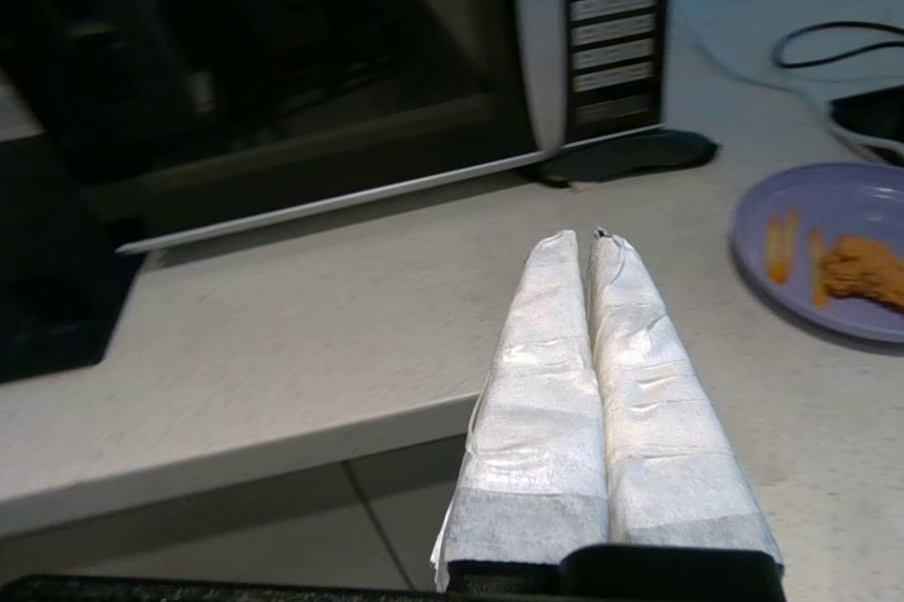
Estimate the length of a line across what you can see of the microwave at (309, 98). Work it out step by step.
Physical size ≈ 48.6 cm
Edges: (20, 98), (661, 98)
Size in pixels = 661 − 20 = 641 px
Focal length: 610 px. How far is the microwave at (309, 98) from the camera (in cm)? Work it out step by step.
Depth = focal length × physical size ÷ size in pixels = 610 × 48.6 ÷ 641 = 46.2 cm
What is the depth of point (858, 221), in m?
0.468
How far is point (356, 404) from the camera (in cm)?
41.3
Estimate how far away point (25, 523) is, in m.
0.402
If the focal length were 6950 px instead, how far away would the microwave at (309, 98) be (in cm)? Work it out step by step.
Depth = focal length × physical size ÷ size in pixels = 6950 × 48.6 ÷ 641 = 526.9 cm
